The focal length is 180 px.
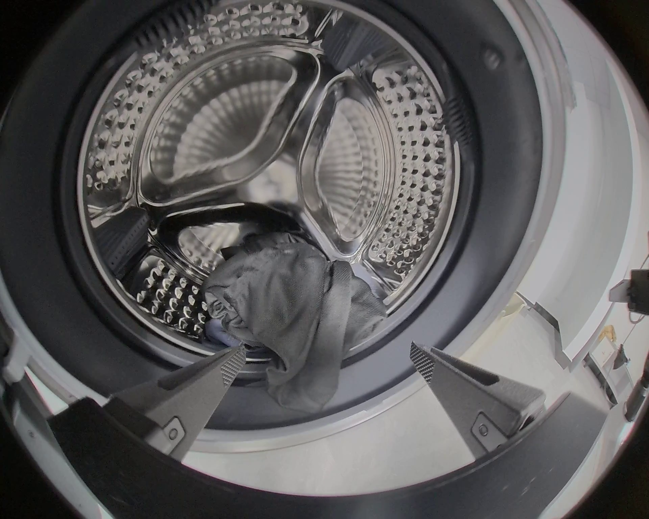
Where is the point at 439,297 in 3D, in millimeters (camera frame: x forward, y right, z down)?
(152, 115, 39)

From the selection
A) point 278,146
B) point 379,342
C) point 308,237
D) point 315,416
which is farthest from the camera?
point 308,237

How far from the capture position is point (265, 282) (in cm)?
16.7

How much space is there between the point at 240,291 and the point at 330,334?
0.314ft

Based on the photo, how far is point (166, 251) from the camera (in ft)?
0.862

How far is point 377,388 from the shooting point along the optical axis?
0.465 ft

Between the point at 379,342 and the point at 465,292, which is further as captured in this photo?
the point at 379,342

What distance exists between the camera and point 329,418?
126 millimetres

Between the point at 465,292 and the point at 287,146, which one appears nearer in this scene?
the point at 465,292

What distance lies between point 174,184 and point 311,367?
1.081 feet

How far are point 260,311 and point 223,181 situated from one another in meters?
0.216

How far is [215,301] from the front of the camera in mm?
181

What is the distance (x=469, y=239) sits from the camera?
127mm

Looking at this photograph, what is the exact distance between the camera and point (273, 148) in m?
0.235

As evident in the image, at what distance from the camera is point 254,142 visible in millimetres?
223

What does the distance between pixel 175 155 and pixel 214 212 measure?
0.388 feet

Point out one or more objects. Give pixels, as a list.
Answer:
- dark door seal (40, 236)

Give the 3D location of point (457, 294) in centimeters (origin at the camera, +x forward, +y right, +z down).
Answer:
(13.5, 12.3, 3.3)
